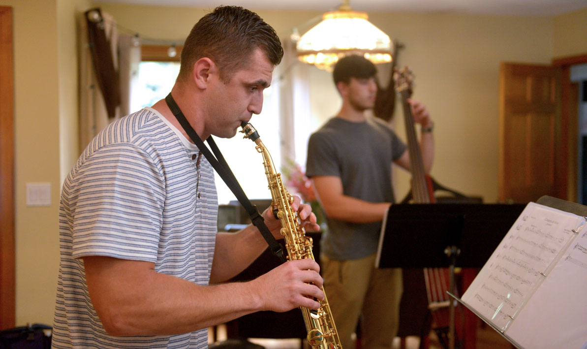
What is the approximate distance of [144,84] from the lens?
16.6ft

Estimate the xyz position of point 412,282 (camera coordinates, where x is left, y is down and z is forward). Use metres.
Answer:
(-0.74, 0.68, 3.03)

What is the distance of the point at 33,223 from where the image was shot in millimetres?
3117

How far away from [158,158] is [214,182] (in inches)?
16.0

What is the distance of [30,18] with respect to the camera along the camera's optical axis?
3.08 metres

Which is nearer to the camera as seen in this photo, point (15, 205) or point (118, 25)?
point (15, 205)

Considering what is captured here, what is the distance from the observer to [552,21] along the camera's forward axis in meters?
5.66

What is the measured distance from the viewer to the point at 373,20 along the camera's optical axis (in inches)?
212

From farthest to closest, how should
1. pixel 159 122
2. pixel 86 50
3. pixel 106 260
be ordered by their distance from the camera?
pixel 86 50, pixel 159 122, pixel 106 260

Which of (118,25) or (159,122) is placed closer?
(159,122)

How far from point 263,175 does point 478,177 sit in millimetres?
2535

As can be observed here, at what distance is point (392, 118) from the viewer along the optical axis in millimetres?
5266

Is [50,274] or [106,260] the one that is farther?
[50,274]

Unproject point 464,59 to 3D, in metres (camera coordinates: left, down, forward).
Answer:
(-1.96, -1.32, 5.54)

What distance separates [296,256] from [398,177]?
4.15 meters

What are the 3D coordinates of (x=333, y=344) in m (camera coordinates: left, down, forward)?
(-0.12, 0.50, 1.42)

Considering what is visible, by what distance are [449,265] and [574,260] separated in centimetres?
99

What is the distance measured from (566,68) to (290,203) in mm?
5279

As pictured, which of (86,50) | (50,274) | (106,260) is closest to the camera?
(106,260)

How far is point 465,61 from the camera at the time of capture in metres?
5.55

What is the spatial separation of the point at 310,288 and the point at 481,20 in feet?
17.3

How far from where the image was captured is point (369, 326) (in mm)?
2592

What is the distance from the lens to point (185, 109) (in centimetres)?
126
